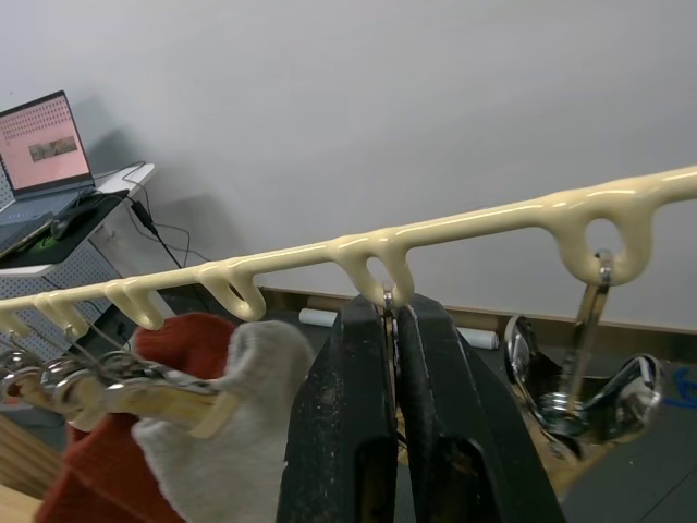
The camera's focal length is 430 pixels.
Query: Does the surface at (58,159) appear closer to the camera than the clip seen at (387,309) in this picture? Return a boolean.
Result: false
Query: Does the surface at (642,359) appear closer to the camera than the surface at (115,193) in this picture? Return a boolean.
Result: true
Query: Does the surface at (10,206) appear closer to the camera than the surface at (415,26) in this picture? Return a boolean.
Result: false
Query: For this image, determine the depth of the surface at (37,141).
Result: 1086 millimetres
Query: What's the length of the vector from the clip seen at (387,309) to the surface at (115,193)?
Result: 1061 millimetres
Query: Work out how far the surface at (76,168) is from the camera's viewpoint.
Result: 1060 millimetres
